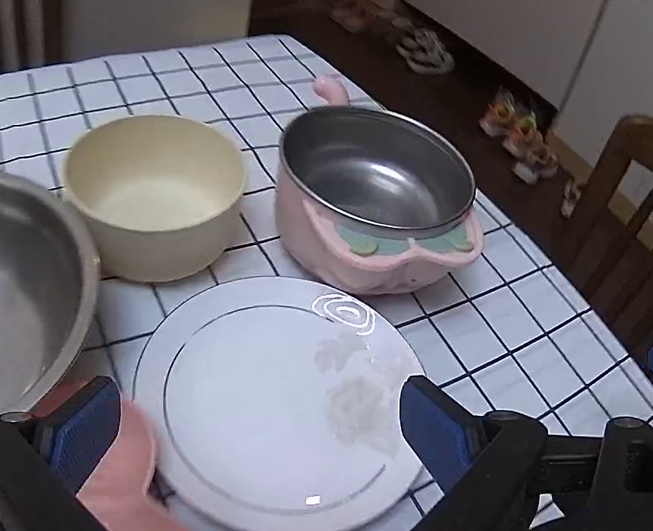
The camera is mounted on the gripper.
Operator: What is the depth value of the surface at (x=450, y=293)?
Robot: Depth: 375 mm.
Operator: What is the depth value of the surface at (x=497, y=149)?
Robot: Depth: 1961 mm.
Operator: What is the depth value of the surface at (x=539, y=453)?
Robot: Depth: 89 mm.
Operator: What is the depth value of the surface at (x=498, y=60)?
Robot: Depth: 2080 mm.
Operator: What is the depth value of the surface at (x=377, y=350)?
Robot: Depth: 329 mm.
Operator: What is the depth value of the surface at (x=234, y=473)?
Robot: Depth: 260 mm.
